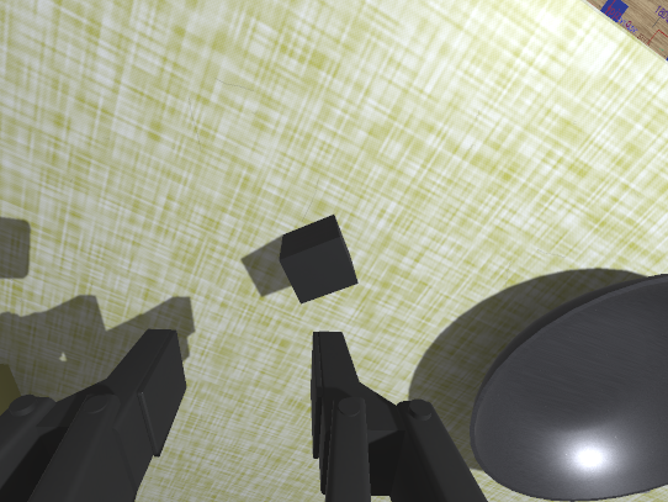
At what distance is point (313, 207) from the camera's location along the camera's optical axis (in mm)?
193

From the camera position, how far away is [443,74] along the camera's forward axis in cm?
17.4

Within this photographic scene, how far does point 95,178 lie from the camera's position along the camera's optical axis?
17.6 centimetres

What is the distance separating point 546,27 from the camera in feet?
0.562

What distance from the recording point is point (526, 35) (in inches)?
6.75

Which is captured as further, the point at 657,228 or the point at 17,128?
the point at 657,228

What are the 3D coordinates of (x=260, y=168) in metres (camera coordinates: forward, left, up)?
(0.182, 0.040, 0.043)

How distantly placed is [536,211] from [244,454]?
0.897 feet

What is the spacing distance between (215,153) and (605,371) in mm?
292

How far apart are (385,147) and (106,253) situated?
0.552 ft

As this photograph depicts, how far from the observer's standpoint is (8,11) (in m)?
0.147

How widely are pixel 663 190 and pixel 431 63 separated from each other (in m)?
0.146

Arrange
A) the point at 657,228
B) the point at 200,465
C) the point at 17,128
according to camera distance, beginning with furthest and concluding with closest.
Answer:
the point at 200,465
the point at 657,228
the point at 17,128

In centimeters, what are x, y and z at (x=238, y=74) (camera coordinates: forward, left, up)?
(16.5, 4.6, 8.2)

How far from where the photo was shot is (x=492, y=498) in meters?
0.314

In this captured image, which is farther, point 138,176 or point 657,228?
point 657,228

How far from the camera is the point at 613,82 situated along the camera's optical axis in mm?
183
